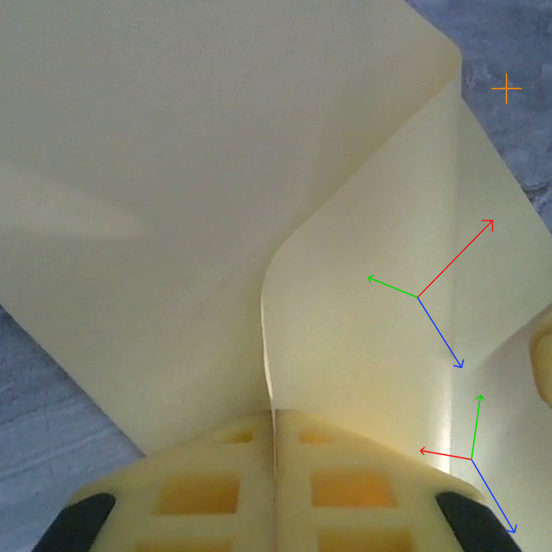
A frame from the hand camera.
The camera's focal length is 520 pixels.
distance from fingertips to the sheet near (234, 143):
0.05 m
